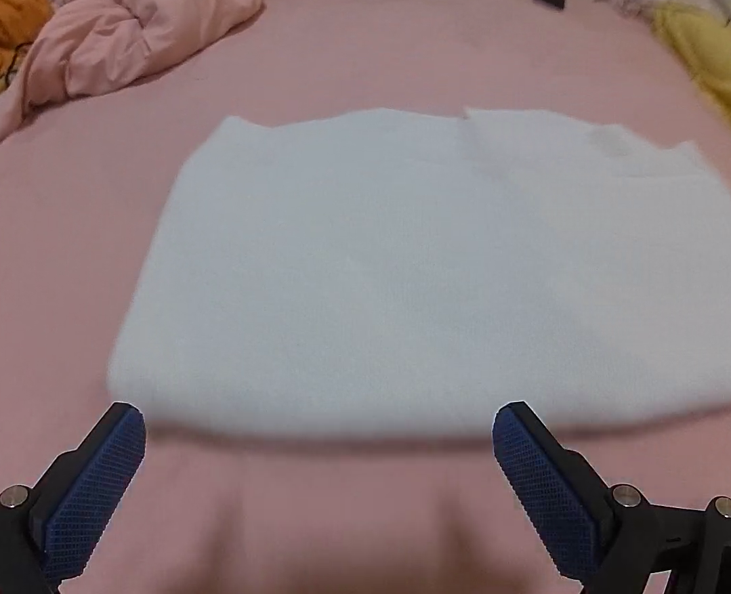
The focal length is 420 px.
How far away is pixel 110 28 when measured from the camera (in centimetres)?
42.4

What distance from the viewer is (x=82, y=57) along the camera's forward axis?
41.1 cm

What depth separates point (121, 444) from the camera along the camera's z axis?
0.290ft

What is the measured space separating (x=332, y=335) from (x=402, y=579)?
13.0 centimetres

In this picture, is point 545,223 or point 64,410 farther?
point 545,223

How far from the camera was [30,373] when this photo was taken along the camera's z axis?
0.22 meters

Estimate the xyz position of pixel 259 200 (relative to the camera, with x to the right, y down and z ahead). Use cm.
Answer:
(-7.4, -6.8, 28.1)

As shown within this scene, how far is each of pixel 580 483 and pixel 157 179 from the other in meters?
0.37

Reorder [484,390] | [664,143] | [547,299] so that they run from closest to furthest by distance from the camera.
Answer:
[484,390] < [547,299] < [664,143]

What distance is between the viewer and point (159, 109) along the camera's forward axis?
40.7 cm

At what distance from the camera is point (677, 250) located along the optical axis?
0.804ft

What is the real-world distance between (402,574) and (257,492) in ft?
0.28

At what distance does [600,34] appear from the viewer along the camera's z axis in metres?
0.58

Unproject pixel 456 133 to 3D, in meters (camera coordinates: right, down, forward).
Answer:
(0.079, -0.137, 0.329)

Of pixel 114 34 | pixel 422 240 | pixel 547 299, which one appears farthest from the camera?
pixel 114 34

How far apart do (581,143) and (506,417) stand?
0.31 m

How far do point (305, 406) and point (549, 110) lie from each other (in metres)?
0.40

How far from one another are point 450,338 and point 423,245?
66 millimetres

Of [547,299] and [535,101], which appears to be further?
[535,101]

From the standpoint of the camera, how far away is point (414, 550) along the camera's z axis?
0.18 meters

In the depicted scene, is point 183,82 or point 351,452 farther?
point 183,82

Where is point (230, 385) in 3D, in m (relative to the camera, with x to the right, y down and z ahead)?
(-0.065, 0.044, 0.193)

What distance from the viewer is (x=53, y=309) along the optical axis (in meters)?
0.25
